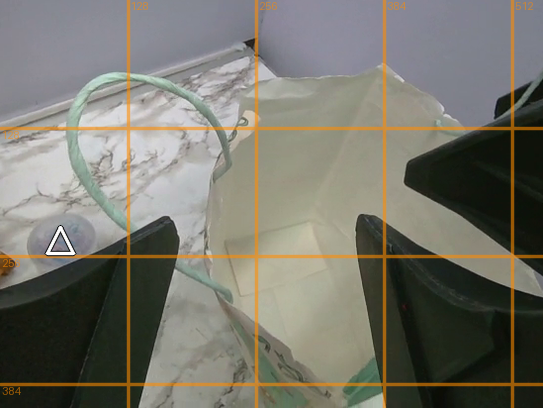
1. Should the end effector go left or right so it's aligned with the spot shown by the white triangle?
left
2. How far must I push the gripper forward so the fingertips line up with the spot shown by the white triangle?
0.112 m
